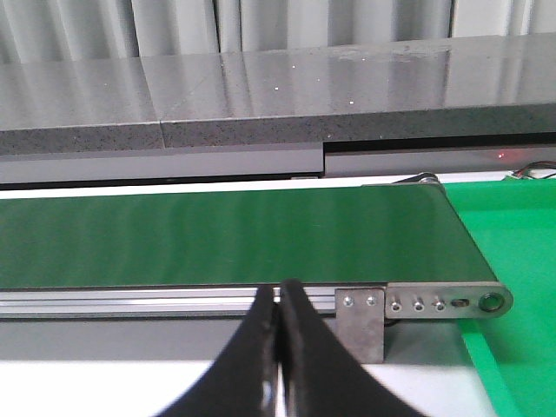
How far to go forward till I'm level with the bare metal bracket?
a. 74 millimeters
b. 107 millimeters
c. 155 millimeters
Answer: c
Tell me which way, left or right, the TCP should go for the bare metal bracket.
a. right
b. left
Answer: a
